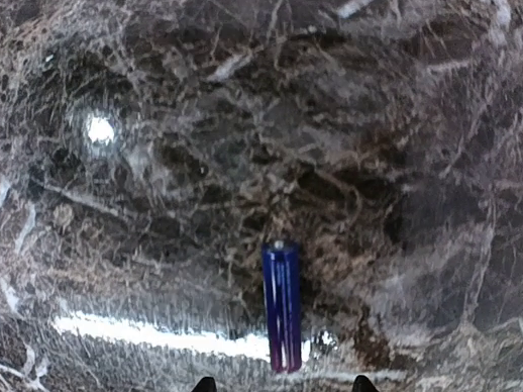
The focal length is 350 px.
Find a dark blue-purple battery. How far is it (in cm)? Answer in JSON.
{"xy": [282, 276], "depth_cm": 9.4}
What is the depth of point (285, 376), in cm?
11.4
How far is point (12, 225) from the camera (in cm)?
10.3
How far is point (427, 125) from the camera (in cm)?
9.0
